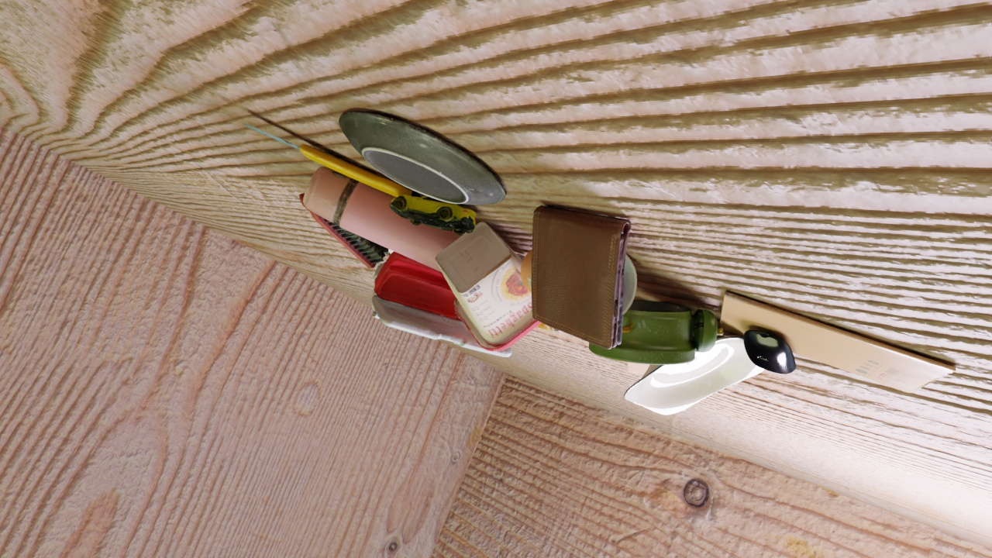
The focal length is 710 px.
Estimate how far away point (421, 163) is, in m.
0.686
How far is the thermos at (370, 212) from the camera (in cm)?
90.8
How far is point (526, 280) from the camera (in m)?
0.731
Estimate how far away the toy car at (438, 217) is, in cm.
81.4
